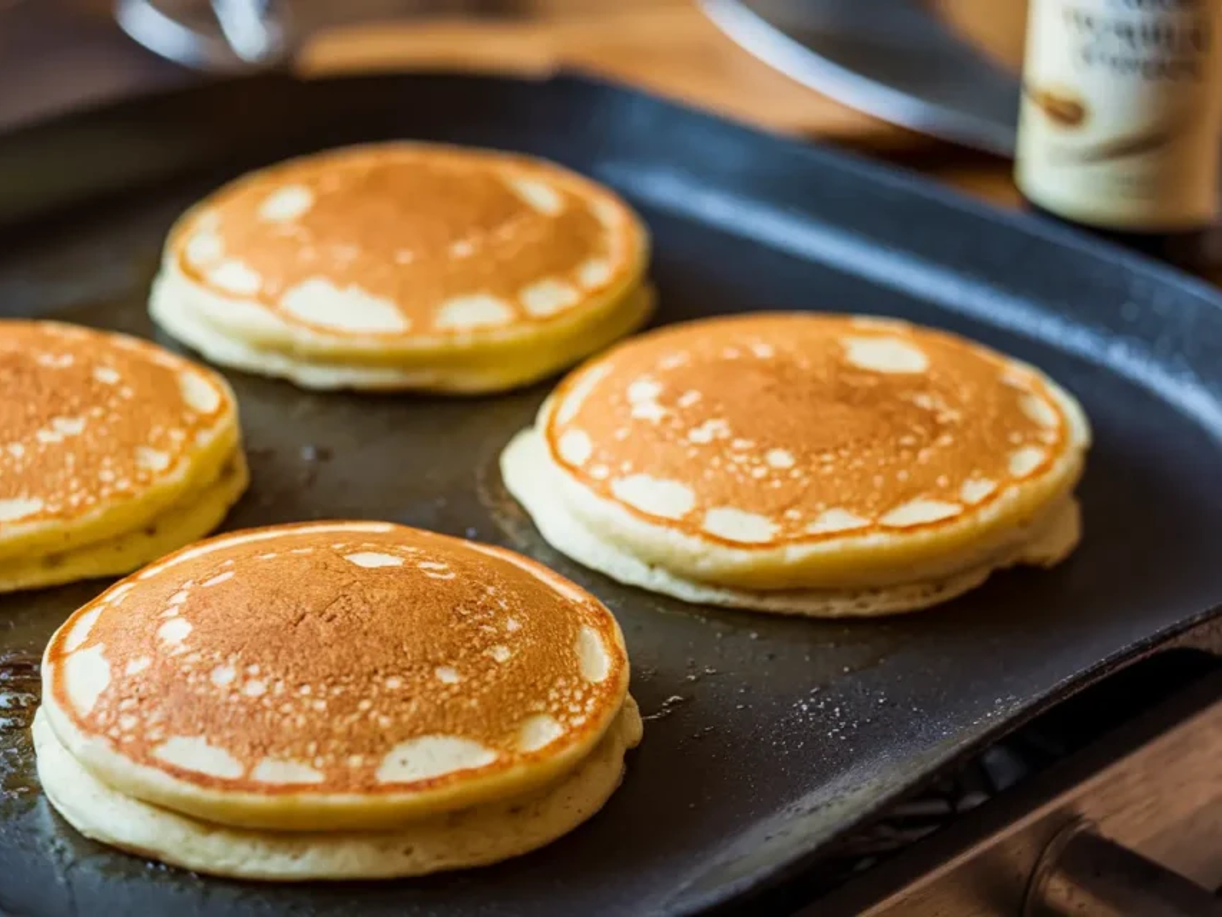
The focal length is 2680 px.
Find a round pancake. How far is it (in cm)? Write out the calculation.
Pixel: (323, 846)
Endpoints: (76, 828), (609, 797)
Size in pixels = √((609 − 76)² + (828 − 797)²) = 534 px
Actual size ≈ 8.7 cm
Depth = focal length × actual size ÷ size in pixels = 2680 × 8.7 ÷ 534 = 43.7 cm
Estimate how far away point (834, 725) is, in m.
0.472
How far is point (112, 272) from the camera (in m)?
0.626
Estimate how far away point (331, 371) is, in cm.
58.0
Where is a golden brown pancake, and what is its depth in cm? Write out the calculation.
Pixel: (804, 460)
Endpoints: (504, 460), (1082, 464)
Size in pixels = √((1082 − 504)² + (464 − 460)²) = 578 px
Actual size ≈ 11.2 cm
Depth = focal length × actual size ÷ size in pixels = 2680 × 11.2 ÷ 578 = 51.9 cm
